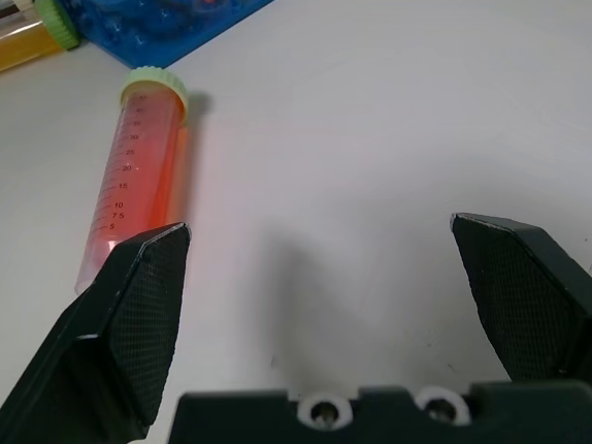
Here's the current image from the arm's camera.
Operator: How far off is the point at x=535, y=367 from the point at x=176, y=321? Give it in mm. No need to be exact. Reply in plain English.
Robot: About 70 mm, straight-line.
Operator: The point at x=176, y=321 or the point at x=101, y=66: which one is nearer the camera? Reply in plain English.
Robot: The point at x=176, y=321 is closer to the camera.
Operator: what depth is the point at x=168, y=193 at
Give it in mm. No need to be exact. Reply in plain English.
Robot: Roughly 172 mm.
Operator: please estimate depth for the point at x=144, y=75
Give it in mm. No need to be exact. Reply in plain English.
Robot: 192 mm, roughly.
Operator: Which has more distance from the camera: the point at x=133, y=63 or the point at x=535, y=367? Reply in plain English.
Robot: The point at x=133, y=63, it's more distant.
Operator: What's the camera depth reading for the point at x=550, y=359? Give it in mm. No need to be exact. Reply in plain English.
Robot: I'd say 67 mm.
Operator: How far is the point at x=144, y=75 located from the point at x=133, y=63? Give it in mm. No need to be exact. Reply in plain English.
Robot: Estimated: 70 mm.
